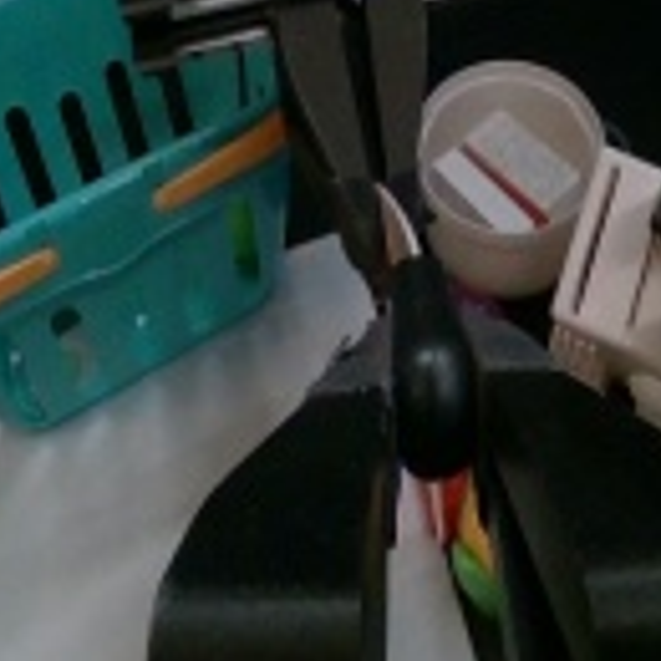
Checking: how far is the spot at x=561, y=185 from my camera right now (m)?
approx. 0.486 meters

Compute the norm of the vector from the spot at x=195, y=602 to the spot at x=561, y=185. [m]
approx. 0.448 meters

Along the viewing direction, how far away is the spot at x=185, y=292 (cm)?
approx. 45.2 centimeters

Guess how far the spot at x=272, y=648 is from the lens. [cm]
approx. 7.3 centimeters

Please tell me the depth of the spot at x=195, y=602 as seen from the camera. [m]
approx. 0.075 meters

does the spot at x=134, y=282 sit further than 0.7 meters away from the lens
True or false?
false

